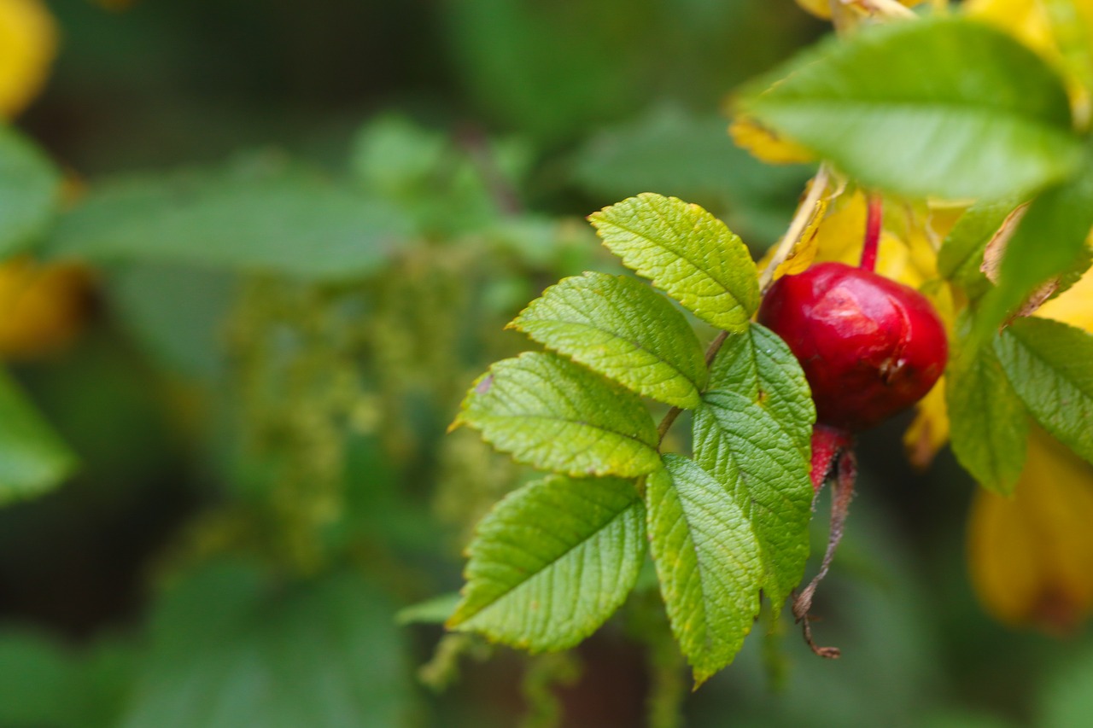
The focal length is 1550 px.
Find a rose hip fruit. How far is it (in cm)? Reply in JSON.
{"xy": [857, 341], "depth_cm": 17.0}
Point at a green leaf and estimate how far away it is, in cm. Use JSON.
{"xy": [234, 222], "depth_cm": 30.7}
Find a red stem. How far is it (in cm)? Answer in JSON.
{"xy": [873, 233], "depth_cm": 18.3}
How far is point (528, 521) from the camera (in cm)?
15.7
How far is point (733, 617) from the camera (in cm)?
15.7
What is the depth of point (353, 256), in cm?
29.0
